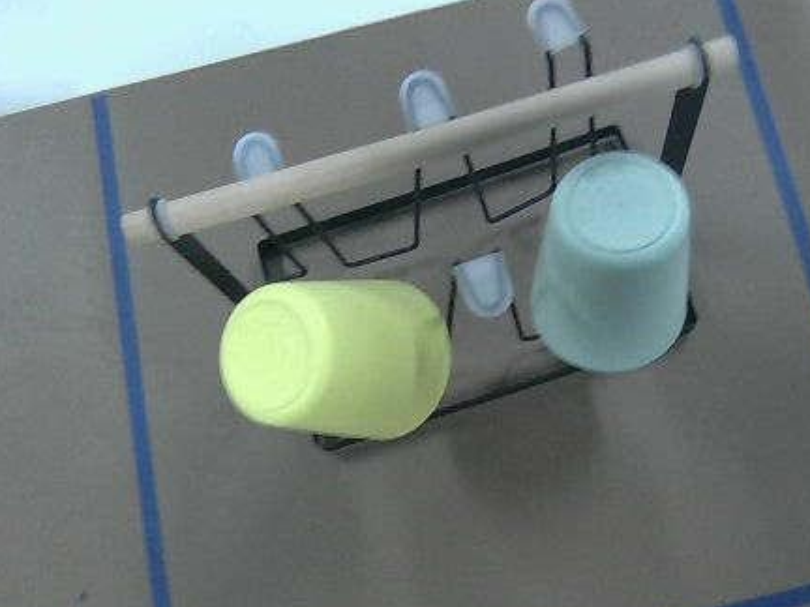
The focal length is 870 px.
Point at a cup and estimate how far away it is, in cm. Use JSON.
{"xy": [325, 356], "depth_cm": 34.7}
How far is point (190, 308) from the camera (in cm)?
52.8
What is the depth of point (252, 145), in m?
0.37
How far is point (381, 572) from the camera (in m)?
0.49
